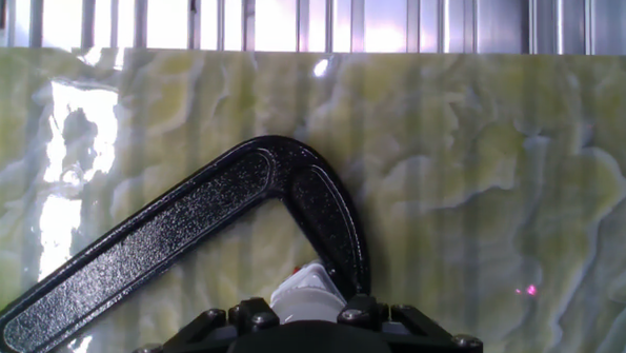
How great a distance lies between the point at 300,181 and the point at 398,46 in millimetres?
120

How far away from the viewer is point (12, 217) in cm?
35.0

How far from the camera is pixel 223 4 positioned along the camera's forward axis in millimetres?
349

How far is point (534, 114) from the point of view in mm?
330

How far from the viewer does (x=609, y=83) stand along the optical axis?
32.8cm

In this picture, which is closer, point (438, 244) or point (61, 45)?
point (438, 244)

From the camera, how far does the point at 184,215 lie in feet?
1.082

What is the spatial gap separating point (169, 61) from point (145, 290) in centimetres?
16.6

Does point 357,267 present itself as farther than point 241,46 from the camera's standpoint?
No

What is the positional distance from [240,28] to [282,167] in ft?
0.355

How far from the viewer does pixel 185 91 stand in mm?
346

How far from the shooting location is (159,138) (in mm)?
346

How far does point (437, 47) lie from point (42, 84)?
0.946ft

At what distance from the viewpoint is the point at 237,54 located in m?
0.345

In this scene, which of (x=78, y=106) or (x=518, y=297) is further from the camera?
(x=78, y=106)

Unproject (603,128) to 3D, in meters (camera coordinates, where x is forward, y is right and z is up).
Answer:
(0.327, 0.200, 0.033)

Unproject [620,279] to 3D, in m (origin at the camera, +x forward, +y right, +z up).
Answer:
(0.324, 0.210, -0.070)

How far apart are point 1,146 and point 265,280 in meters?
0.218

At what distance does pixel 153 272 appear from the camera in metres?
0.329

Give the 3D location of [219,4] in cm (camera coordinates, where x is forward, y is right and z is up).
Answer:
(34.9, -6.9, 12.6)

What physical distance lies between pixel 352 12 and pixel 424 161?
119mm
